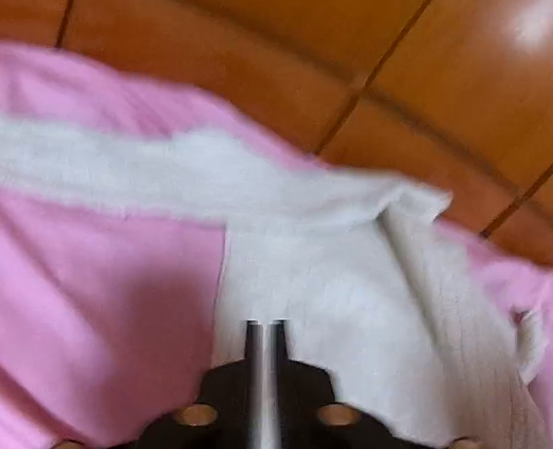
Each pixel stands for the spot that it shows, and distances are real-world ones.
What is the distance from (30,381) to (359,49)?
446 mm

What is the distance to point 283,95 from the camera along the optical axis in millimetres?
488

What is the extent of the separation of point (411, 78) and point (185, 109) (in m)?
0.266

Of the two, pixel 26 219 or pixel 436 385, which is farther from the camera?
pixel 436 385

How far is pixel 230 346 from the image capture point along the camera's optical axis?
0.290 m

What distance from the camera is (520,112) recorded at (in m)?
0.500

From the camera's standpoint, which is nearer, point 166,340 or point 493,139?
point 166,340

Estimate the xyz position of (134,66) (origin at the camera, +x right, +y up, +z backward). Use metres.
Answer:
(-0.162, 0.184, -0.448)

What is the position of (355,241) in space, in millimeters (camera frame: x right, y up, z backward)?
(80, -17, -428)

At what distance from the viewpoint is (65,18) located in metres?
0.398

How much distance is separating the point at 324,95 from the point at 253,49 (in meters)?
0.102

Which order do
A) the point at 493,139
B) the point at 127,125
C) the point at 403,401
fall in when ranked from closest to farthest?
the point at 403,401, the point at 127,125, the point at 493,139

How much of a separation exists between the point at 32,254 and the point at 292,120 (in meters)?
0.346

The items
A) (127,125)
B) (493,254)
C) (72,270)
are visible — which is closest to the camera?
(72,270)

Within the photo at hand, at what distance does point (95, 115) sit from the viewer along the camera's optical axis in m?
0.384

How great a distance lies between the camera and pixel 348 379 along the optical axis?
0.315 metres

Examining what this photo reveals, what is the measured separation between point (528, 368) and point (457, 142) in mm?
332

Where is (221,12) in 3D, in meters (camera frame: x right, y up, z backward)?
(-0.057, 0.228, -0.414)

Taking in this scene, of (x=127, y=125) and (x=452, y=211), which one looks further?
(x=452, y=211)

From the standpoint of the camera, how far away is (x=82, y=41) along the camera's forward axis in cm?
42.0

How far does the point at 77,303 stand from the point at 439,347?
1.062ft

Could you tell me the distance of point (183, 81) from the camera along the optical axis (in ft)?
1.537

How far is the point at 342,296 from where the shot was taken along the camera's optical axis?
36.8 cm
